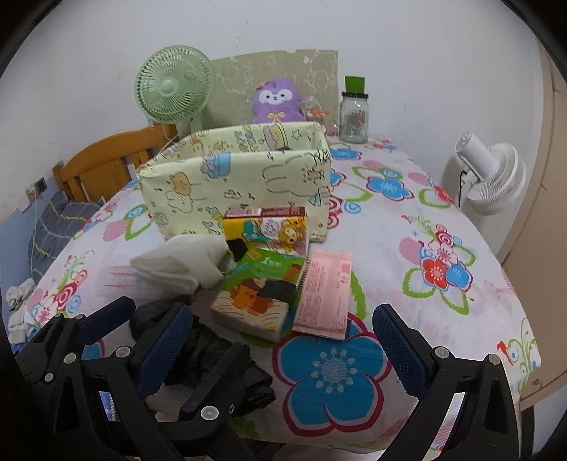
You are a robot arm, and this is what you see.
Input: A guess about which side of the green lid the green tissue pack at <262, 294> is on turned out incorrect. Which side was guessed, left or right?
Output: right
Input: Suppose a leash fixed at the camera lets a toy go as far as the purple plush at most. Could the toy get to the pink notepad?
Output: yes
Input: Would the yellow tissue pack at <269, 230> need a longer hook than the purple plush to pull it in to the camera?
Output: no
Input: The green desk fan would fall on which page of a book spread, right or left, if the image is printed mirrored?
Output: right
